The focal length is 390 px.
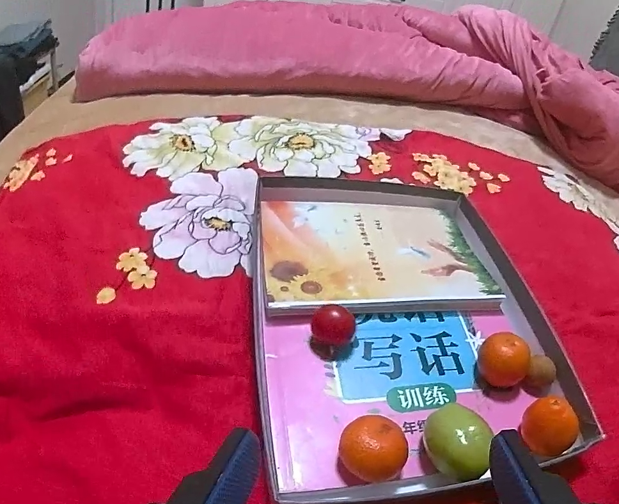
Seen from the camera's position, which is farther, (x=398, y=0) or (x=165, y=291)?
(x=398, y=0)

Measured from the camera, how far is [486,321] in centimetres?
30.8

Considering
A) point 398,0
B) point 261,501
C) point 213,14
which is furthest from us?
point 398,0

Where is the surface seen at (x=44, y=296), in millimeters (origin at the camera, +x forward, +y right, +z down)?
(271, -220, 23)

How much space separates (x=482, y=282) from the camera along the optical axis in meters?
0.327

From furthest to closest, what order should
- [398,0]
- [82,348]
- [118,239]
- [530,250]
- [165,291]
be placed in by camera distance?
[398,0] > [530,250] > [118,239] > [165,291] > [82,348]

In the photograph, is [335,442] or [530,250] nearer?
[335,442]

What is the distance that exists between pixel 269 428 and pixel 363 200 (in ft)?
0.886

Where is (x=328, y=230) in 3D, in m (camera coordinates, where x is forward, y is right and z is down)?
(0.363, 0.017, -0.019)

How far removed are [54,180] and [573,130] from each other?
2.768 ft

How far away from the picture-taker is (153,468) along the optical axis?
0.197 m

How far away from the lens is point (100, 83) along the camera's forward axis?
632 mm

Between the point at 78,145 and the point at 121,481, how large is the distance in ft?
1.429

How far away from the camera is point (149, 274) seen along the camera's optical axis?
30.0 cm

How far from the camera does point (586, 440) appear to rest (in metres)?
0.204

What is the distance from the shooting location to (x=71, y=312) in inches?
10.38

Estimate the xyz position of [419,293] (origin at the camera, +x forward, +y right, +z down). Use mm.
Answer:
(306, 88, 32)

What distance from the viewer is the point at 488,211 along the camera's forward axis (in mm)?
433

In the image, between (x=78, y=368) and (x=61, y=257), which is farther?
(x=61, y=257)

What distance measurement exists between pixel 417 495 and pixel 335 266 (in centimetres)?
19.5

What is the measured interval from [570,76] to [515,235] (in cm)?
44.0

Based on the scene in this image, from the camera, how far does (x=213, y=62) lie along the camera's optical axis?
648 millimetres

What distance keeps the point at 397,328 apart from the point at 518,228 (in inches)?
9.13
